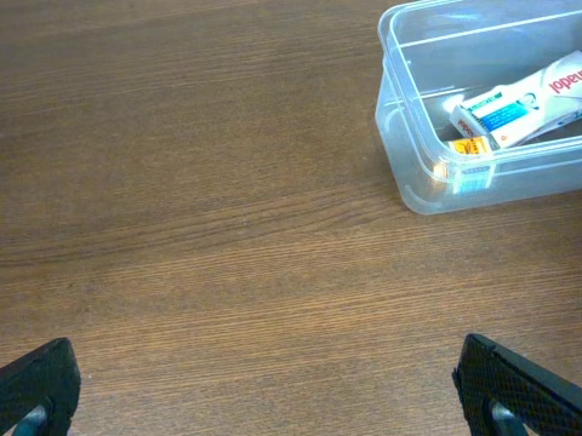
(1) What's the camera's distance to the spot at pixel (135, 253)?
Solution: 12.4 in.
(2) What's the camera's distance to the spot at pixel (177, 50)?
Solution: 15.9 in.
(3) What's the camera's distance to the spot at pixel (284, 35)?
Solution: 16.0 in.
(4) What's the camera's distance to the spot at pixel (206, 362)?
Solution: 11.0 in.
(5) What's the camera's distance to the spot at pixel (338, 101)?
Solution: 14.6 in.
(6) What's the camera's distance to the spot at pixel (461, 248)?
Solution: 12.2 in.
